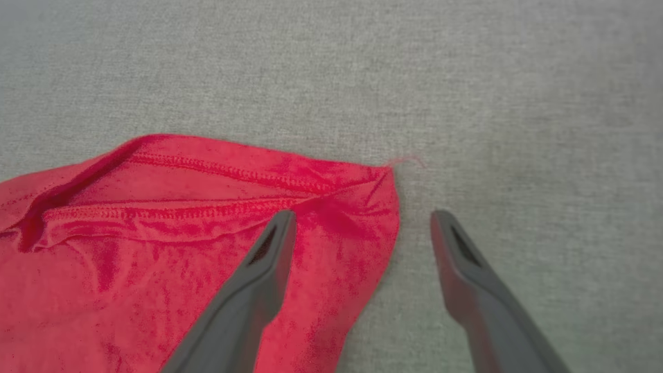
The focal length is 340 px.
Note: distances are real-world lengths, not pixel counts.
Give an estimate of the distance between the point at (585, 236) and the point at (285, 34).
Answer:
Approximately 18.4 cm.
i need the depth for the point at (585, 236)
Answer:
It's 13.4 cm away.
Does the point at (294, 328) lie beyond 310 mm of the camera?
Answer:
No
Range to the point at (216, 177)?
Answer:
It's 17.4 cm away.
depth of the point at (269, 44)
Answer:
Around 19.8 cm.
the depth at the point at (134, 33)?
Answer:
Looks like 22.4 cm.
